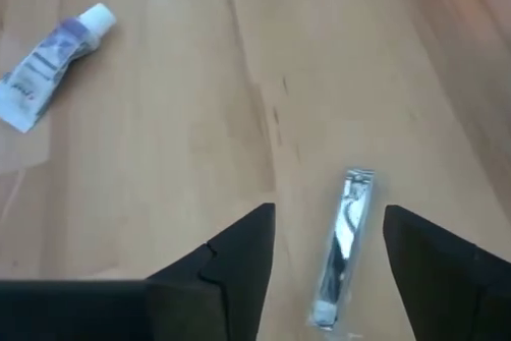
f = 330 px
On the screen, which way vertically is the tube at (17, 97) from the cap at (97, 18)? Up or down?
down
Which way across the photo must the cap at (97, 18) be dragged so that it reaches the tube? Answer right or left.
left
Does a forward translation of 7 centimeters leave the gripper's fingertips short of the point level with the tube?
yep
